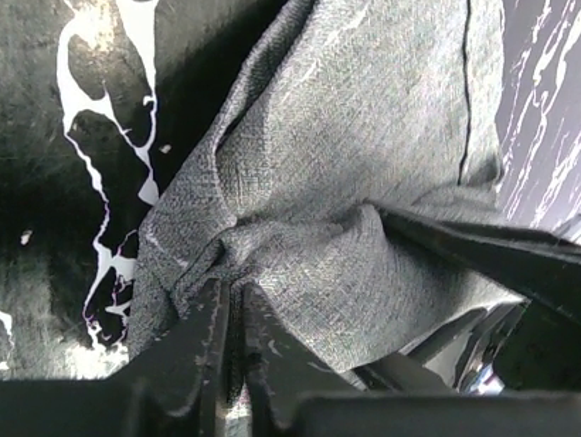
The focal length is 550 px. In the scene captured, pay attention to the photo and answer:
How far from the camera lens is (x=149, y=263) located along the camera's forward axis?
5.49 inches

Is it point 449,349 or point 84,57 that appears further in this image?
point 449,349

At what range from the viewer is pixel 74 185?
11.9 centimetres

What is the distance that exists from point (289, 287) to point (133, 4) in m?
0.085

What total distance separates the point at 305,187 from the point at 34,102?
0.319 feet

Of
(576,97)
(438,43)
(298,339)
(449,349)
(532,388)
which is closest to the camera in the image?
(298,339)

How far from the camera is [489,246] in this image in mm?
191

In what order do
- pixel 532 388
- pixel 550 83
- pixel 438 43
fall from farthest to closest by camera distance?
pixel 550 83
pixel 438 43
pixel 532 388

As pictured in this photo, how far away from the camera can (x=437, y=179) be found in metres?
0.260

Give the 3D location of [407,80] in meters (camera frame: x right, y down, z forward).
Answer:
(0.043, -0.051, 0.210)

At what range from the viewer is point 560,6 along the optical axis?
31.3cm

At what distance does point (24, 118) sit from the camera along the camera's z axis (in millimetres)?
103

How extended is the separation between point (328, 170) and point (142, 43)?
0.088 m

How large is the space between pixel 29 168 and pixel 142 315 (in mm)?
53

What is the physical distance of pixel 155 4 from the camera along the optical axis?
115mm

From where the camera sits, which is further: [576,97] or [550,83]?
[576,97]

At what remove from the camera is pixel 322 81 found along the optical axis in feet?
0.557

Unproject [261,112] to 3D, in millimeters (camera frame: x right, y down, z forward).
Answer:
(-8, -28, 147)

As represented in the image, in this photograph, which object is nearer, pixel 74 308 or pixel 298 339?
pixel 298 339

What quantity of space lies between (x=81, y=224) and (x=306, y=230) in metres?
0.075

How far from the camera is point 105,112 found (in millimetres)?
117

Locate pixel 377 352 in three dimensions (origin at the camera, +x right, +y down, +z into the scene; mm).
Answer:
(30, 47, 195)

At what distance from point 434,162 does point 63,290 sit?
0.577ft
